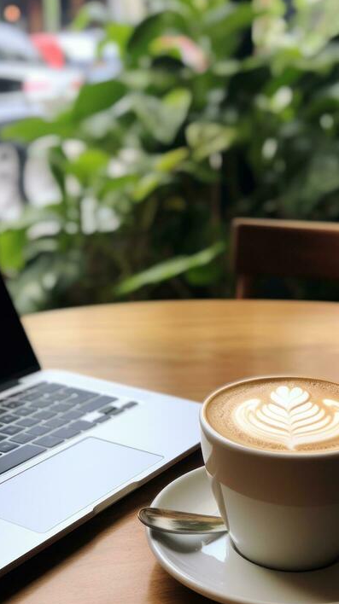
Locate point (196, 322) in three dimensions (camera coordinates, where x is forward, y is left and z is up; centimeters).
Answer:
(97, -4, -3)

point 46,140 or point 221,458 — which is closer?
point 221,458

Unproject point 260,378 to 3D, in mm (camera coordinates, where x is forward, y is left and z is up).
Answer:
(505, -62, -52)

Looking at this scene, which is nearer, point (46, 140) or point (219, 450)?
point (219, 450)

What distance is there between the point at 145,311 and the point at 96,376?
26 centimetres

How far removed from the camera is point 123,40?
2.15 metres

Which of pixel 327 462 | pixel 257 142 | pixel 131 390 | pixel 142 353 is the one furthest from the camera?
pixel 257 142

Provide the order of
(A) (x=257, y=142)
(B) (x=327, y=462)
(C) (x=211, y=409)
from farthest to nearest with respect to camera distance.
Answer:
(A) (x=257, y=142) → (C) (x=211, y=409) → (B) (x=327, y=462)

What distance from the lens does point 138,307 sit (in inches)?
41.3

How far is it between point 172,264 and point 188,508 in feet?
5.12

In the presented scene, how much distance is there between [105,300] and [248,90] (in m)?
0.75

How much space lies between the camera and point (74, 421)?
2.01 ft

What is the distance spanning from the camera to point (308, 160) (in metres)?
2.18

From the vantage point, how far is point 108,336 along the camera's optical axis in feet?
3.00

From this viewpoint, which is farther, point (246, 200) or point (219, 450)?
point (246, 200)

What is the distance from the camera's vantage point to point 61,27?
91.3 inches

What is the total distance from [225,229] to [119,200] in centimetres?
33

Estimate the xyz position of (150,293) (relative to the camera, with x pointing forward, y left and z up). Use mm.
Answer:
(2243, 56, 24)

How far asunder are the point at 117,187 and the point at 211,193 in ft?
1.26

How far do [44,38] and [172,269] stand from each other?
2.85ft

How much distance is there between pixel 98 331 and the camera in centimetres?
94

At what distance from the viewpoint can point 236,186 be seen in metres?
2.31

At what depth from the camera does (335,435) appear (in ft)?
1.40
